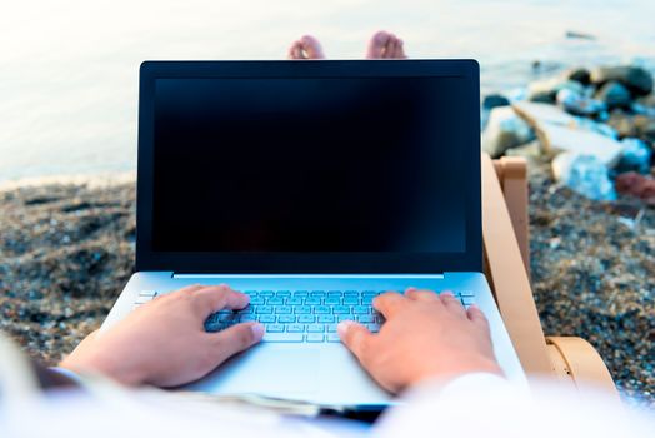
Operator: longest dimension the laptop keyboard located at (303, 313)
a. 18 cm b. 9 cm c. 35 cm d. 4 cm
Robot: c
Operator: What does the laptop located at (309, 207) measure across?
a. 83 cm b. 55 cm c. 24 cm d. 37 cm
Robot: d
